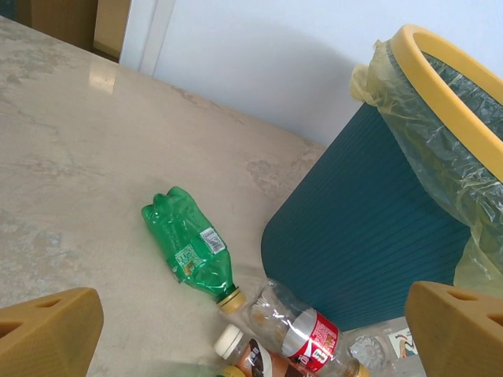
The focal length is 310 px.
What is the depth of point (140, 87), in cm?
52.5
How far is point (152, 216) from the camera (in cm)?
35.5
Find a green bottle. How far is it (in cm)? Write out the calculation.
Position in the image: (194, 250)
Edge pixels: (160, 194), (231, 312)
Size in the image = sqrt((231 - 160)^2 + (312 - 194)^2) = 138 px
True size: about 15.8 cm
Distance = focal length * true size / size in the image = 310 * 15.8 / 138 = 35.5 cm
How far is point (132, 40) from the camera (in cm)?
53.2
